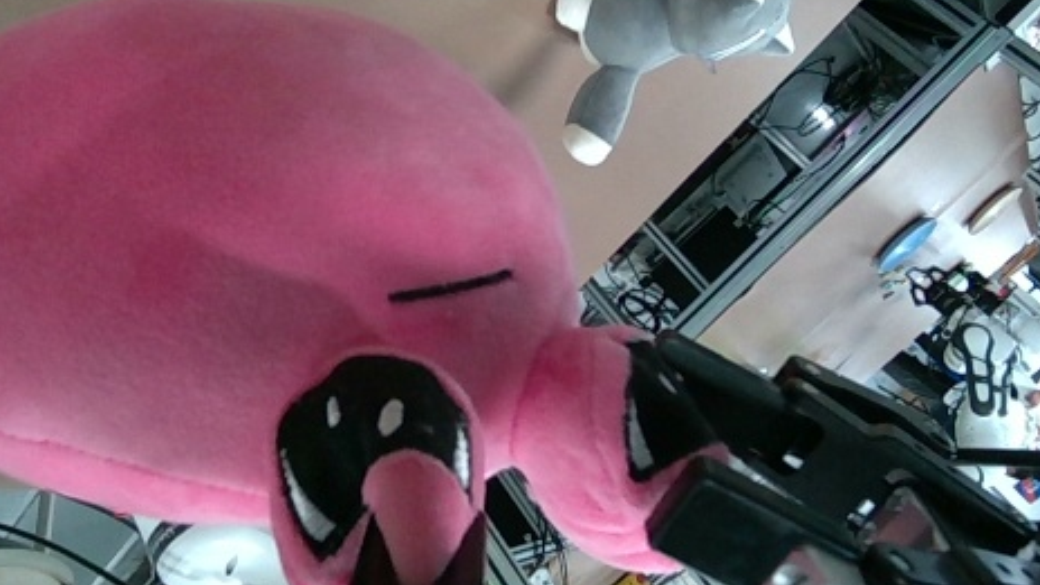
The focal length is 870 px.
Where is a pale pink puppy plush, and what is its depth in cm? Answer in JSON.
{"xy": [182, 258], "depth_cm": 18.6}
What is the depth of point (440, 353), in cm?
20.6
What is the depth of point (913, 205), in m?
2.141
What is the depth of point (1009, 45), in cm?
159.4
